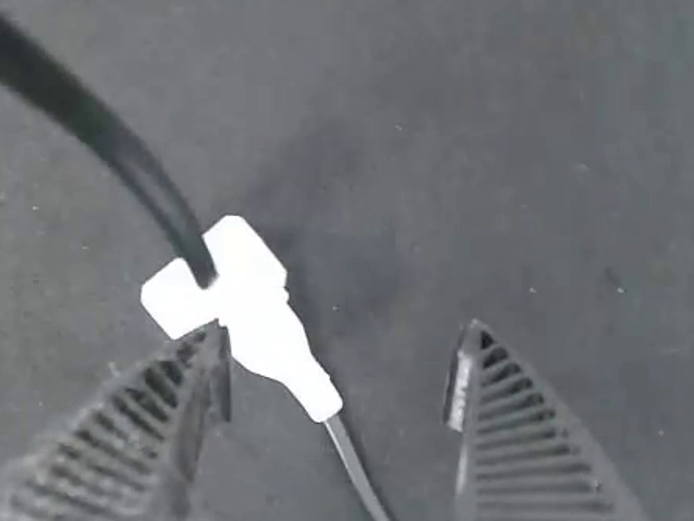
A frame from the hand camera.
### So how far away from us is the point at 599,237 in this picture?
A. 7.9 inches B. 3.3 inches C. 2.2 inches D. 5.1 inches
A

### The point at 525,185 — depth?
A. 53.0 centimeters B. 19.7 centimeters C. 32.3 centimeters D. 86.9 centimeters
B

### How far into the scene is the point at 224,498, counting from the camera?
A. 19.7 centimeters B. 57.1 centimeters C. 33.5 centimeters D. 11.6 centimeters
A

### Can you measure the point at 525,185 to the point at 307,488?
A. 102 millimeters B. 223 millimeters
A

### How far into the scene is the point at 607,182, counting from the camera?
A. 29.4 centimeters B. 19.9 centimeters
B

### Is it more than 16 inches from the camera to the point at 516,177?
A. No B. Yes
A

